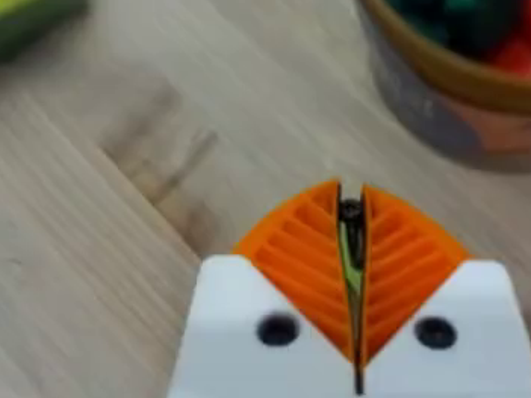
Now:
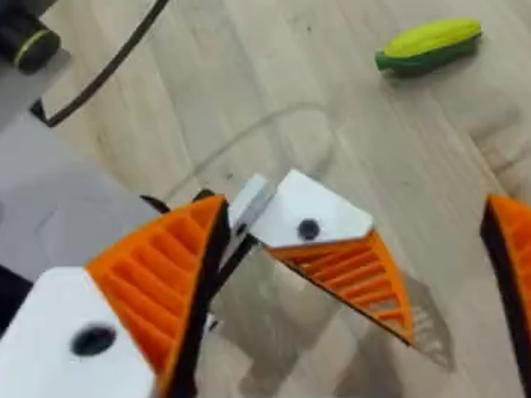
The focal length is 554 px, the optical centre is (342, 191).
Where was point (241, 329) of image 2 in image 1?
out of view
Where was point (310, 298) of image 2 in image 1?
out of view
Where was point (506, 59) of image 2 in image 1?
[136, 11]
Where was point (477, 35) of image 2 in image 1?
out of view
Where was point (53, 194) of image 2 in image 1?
out of view
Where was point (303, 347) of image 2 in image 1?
out of view
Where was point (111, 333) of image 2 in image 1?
on the gripper
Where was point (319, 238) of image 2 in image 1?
out of view
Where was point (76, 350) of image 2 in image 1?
on the gripper
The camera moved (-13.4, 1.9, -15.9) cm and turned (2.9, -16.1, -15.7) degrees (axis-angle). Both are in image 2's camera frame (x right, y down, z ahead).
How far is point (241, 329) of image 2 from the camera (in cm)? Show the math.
Same point in image 1: out of view, so can't triangulate
Depth by eye ≈ 44.4 cm
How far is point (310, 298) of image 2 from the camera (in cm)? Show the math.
Same point in image 1: out of view, so can't triangulate
Depth by eye ≈ 43.8 cm
